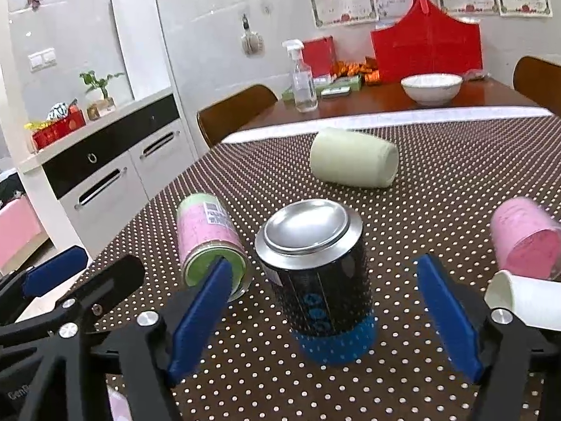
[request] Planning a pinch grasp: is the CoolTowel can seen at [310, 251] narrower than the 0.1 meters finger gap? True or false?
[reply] True.
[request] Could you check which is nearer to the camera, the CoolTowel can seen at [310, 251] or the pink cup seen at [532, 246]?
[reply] Pretty sure it's the CoolTowel can.
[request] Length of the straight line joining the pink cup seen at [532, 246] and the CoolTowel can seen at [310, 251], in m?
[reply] They're about 0.171 meters apart.
